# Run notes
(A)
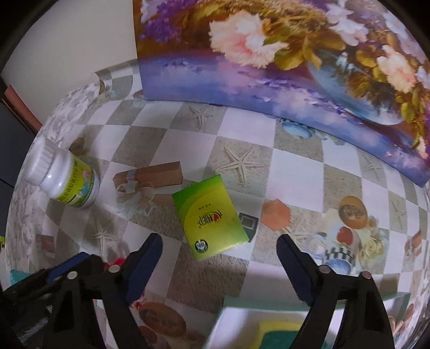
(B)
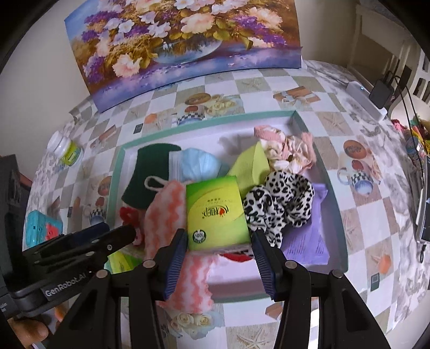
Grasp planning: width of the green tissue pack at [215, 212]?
4.7 cm wide.
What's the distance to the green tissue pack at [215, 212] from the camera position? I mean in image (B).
I'd say 13.1 cm.
